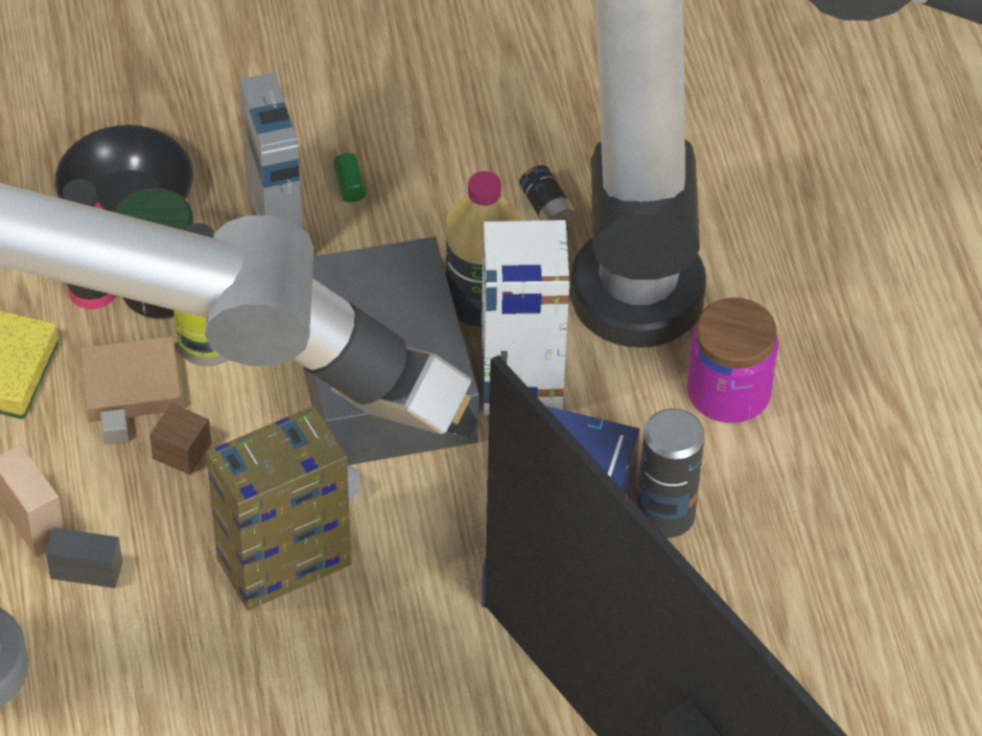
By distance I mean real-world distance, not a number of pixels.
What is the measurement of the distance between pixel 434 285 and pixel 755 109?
42.7cm

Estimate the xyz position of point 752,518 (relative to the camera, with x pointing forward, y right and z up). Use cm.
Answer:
(288.9, 23.5, -13.6)

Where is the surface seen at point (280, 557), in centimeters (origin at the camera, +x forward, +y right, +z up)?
(278.4, -18.2, -16.4)

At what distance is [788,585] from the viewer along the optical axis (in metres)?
2.85

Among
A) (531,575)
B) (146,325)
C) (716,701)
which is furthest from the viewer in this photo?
(146,325)

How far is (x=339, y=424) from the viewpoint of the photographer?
2.86 metres

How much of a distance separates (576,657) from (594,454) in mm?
280

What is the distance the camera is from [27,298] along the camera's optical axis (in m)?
3.02

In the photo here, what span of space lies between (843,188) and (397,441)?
53.4 cm

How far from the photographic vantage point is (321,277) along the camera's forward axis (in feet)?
9.67

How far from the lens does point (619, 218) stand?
2861 millimetres

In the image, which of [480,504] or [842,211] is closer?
[480,504]

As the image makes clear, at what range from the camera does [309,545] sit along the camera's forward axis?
279.4cm

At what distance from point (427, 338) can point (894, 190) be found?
1.690ft

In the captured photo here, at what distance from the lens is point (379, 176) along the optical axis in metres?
3.12

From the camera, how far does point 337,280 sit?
9.668 ft

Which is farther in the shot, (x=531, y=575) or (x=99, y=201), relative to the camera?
(x=99, y=201)
